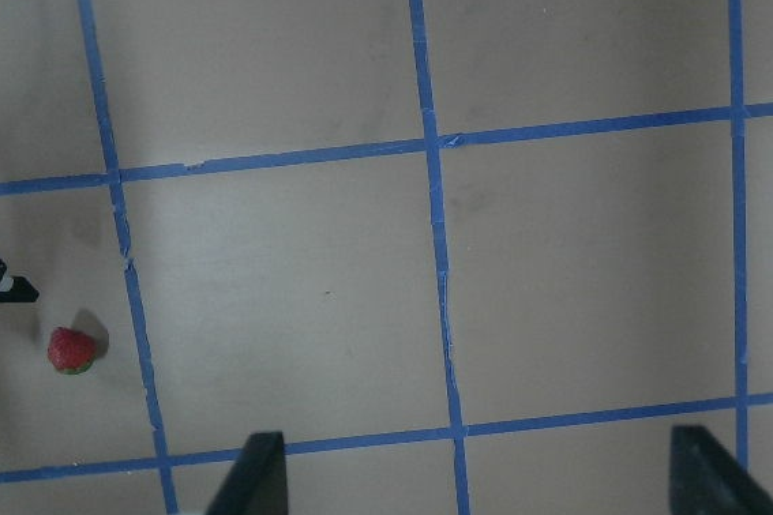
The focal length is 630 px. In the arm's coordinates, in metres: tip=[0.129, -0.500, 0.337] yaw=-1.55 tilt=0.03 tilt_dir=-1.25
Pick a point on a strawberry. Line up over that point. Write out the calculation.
Strawberry: at (71, 349)
Where the gripper would land: (435, 248)
Offset right in the picture ≈ -0.276 m
Offset up in the picture ≈ -0.067 m
Picture right, in the arm's axes = (cos(yaw), sin(yaw)) = (cos(-1.55), sin(-1.55)) = (0.021, -1.000)
Picture up, in the arm's axes = (-sin(yaw), cos(yaw)) = (1.000, 0.021)
Move = offset right * picture right + offset up * picture up = -0.276 * (0.021, -1.000) + (-0.067) * (1.000, 0.021) = (-0.073, 0.275) m
Goal = tip + move = (0.129, -0.500) + (-0.073, 0.275) = (0.056, -0.225) m
Distance to move = sqrt((-0.073)^2 + 0.275^2) = 0.285 m
Lined up to begin with (within 0.02 m)? 0.285 >= 0.02, so no
